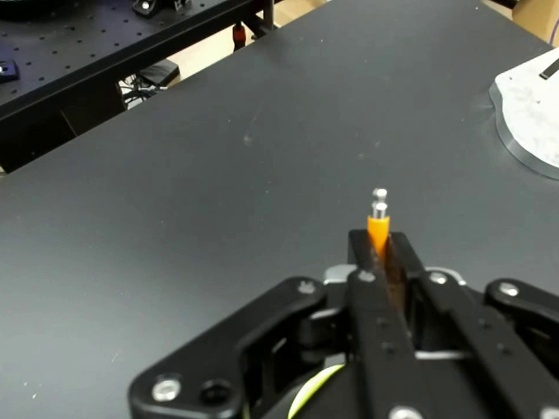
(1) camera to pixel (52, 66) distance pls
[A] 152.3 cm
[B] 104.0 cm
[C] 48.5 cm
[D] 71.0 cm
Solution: [C]
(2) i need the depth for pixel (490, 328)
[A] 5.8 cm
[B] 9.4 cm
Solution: [B]
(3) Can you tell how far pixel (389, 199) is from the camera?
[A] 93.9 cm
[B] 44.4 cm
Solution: [B]
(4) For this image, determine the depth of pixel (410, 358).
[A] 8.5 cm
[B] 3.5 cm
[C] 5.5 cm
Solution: [A]
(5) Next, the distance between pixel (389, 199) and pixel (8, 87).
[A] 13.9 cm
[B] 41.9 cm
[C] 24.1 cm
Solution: [B]
